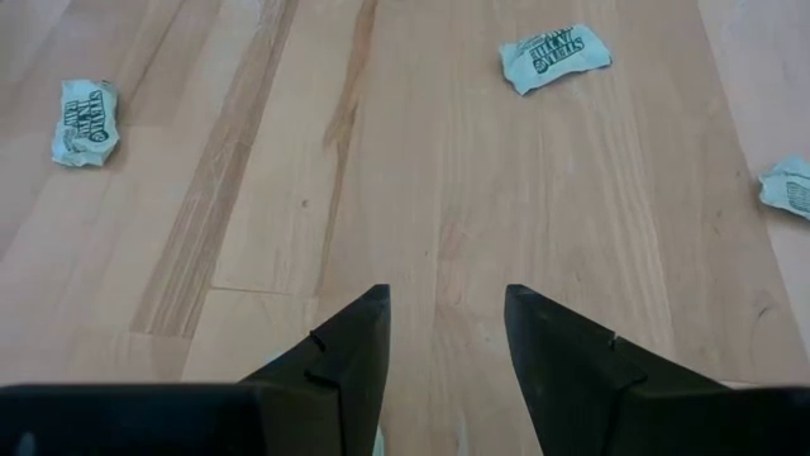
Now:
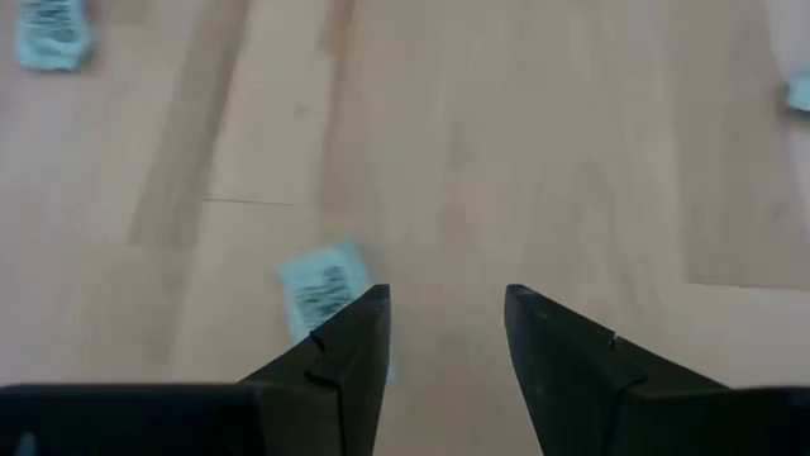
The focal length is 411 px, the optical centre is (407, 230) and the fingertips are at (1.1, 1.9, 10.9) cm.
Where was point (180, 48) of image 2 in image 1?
[197, 148]
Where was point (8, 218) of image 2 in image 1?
[13, 306]
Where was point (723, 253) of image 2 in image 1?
[713, 346]
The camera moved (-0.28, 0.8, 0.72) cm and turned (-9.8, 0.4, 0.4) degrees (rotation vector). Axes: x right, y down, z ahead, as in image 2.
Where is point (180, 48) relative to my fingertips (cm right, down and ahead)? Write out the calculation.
Match in image 1: (197, 148)
Lens distortion: small
Without the rotation = (197, 148) rotated by (9.8, -0.4, -0.4) degrees = (182, 73)
Disparity in y = 73 − 48 = 25 px
Pixels from centre = 73 − 230 = -157 px
Depth = (focal length × move down − pixels from centre × move ahead) ÷ disparity = (411 × 0.8 − (-157) × 0.72) ÷ 25 = (328.8 − (-113.04)) ÷ 25 = 441.84 ÷ 25 = 17.7 cm
Right of the camera = (x − centre x) × depth ÷ focal length = (180 − 407) × 17.7 ÷ 411 = -9.8 cm
Down from the camera = (y − centre y) × depth ÷ focal length = (48 − 230) × 17.7 ÷ 411 = -7.8 cm
From the fingertips = (right, down, depth) − fingertips = (-9.8, -7.8, 17.7) − (1.1, 1.9, 10.9) = (-10.9, -9.7, 6.8) cm
Would the fingertips close on that exact spot? no
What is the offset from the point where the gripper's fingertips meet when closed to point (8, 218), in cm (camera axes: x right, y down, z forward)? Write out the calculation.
Match in image 1: (13, 306)
Lens distortion: small
Without the rotation = (13, 306) rotated by (9.8, -0.4, -0.4) degrees = (15, 238)
Disparity in y = 238 − 218 = 20 px
Pixels from centre = 238 − 230 = 8 px
Depth = (focal length × move down − pixels from centre × move ahead) ÷ disparity = (411 × 0.8 − 8 × 0.72) ÷ 20 = (328.8 − 5.76) ÷ 20 = 323.04 ÷ 20 = 16.2 cm
Right of the camera ≈ -15.9 cm
Down from the camera ≈ -0.5 cm
From the fingertips = (right, down, depth) − fingertips = (-15.9, -0.5, 16.2) − (1.1, 1.9, 10.9) = (-17.0, -2.4, 5.3) cm
Would the fingertips close on that exact spot? no
